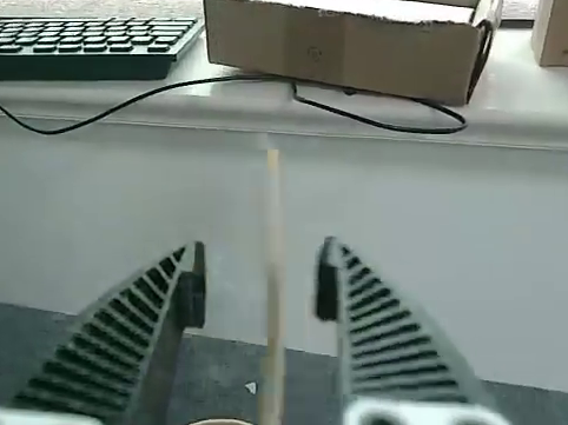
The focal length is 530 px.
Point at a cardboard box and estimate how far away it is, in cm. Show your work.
Position in the image: (348, 31)
Opposite edges: (206, 24), (490, 47)
Size in pixels = √((490 - 206)² + (47 - 24)²) = 285 px
Physical size ≈ 18.9 cm
Distance from the camera = focal length × physical size / size in pixels = 530 × 18.9 / 285 = 35.1 cm
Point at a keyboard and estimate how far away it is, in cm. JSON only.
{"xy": [18, 44], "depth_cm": 44.6}
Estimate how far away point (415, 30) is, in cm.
32.5
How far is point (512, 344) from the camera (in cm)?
43.5
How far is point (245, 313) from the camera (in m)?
0.49
